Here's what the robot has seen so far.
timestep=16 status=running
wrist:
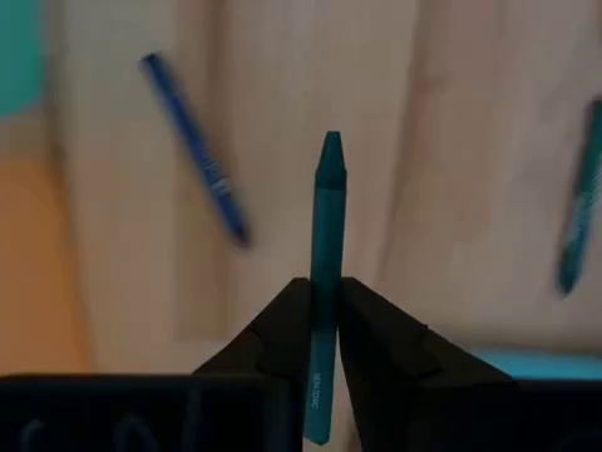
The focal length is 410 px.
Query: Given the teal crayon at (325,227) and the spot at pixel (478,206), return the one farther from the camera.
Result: the spot at pixel (478,206)
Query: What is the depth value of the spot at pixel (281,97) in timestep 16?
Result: about 0.163m
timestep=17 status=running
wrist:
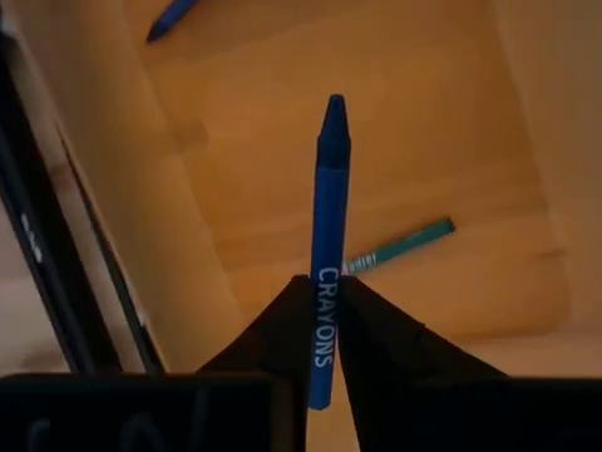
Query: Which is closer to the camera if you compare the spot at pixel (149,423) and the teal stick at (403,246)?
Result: the spot at pixel (149,423)
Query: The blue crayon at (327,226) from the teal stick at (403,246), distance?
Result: about 0.124m
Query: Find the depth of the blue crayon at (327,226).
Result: about 0.087m
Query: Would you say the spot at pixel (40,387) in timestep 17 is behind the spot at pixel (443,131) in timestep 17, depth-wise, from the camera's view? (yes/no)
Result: no
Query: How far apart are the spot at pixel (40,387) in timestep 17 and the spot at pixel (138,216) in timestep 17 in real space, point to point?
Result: about 0.209m
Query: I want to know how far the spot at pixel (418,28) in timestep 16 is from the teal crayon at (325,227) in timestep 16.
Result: about 0.109m
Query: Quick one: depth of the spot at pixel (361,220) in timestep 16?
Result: about 0.180m
